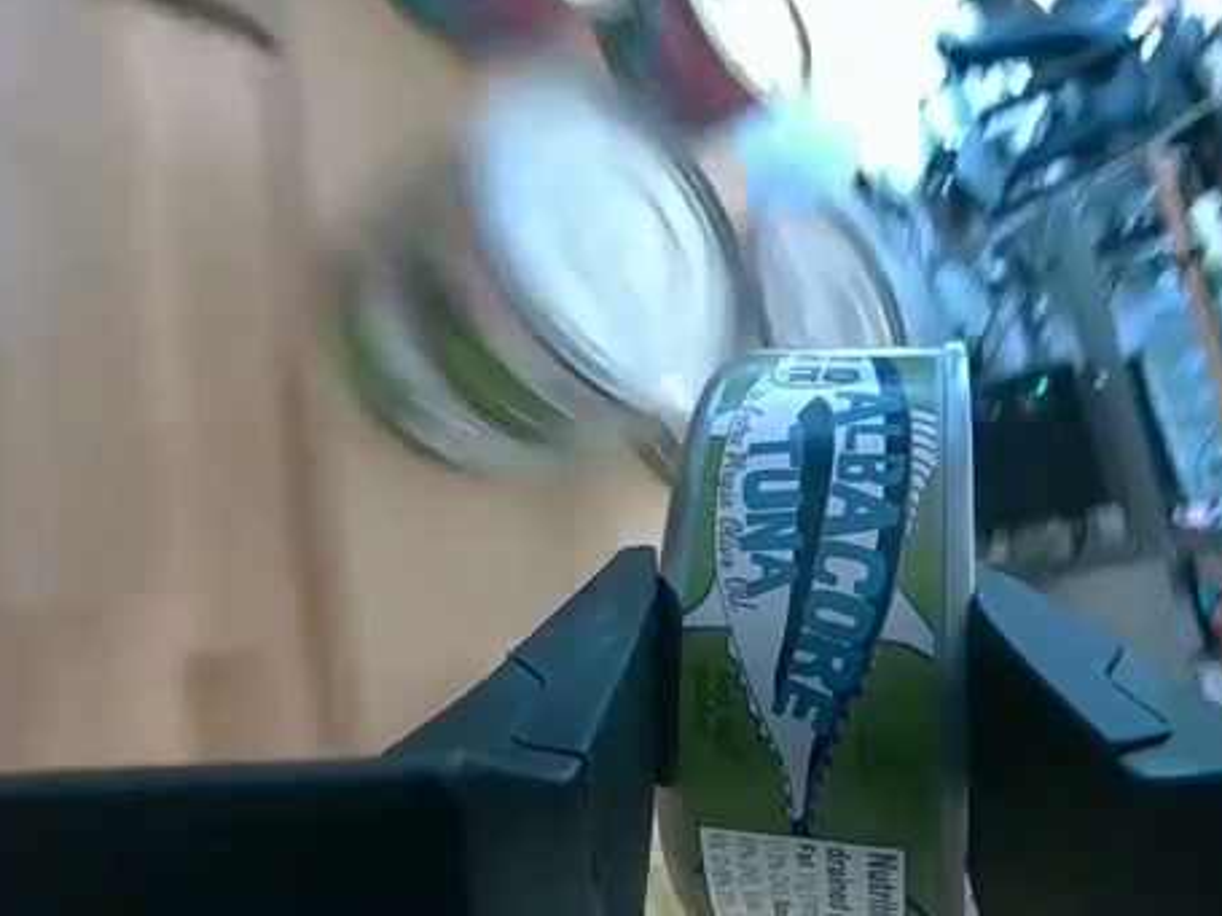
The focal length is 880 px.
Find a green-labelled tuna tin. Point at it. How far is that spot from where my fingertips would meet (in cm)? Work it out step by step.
Where the fingertips would meet: pixel (805, 583), depth: about 10.9 cm
Green-labelled tuna tin: pixel (825, 619), depth: about 8.4 cm
Ahead = object depth - fingertip depth = 8.4 - 10.9 = -2.5 cm
Right of the fingertips: about 0.0 cm
Down from the fingertips: about -0.1 cm
Distance = sqrt(ahead^2 + right^2 + down^2) = sqrt((-2.5)^2 + 0.0^2 + (-0.1)^2) = 2.5 cm
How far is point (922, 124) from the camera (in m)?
3.56
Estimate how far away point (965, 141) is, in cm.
361.0
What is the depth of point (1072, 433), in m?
2.72
